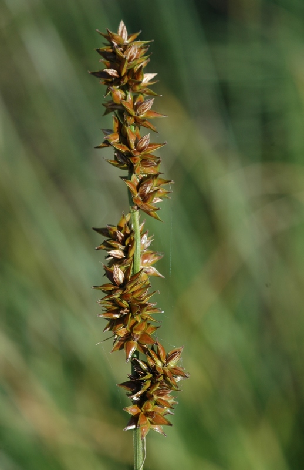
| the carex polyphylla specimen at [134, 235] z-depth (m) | 0.11 |
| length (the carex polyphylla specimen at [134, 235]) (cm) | 6 |
